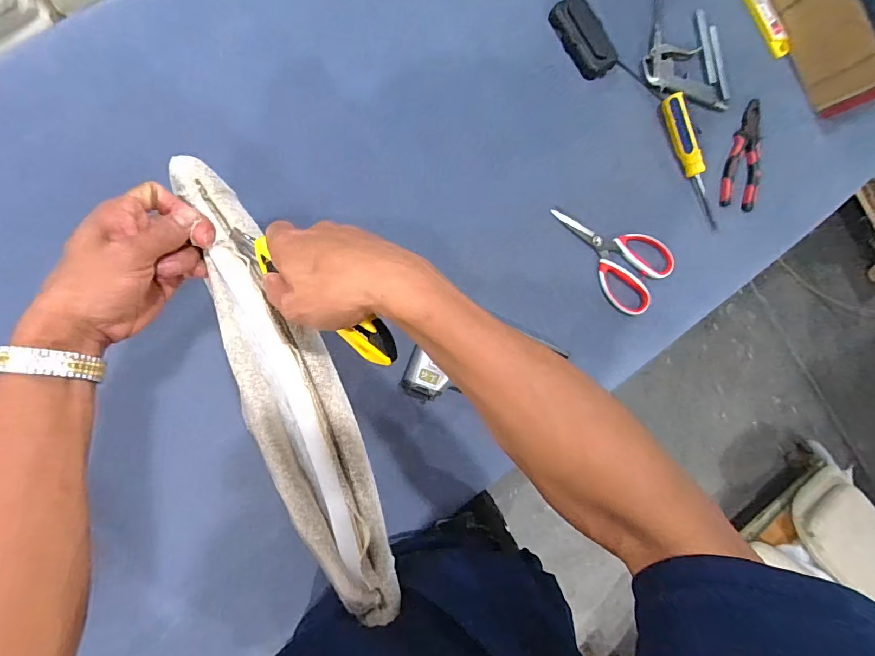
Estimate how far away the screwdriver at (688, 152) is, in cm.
61.6
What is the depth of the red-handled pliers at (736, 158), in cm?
63.9
